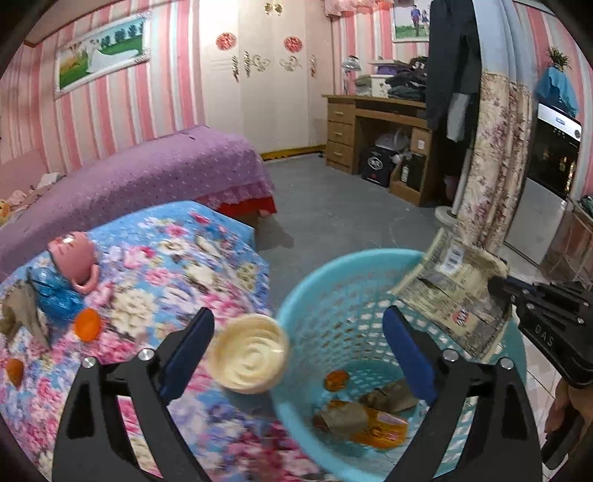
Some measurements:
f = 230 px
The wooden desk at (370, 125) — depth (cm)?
175 centimetres.

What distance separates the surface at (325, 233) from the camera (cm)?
121 centimetres.

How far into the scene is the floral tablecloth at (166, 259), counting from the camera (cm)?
25 centimetres.

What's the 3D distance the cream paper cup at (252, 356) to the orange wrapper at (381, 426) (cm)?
26 centimetres.

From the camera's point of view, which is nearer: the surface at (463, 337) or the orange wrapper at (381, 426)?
The surface at (463, 337).

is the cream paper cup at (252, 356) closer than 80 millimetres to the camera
No.

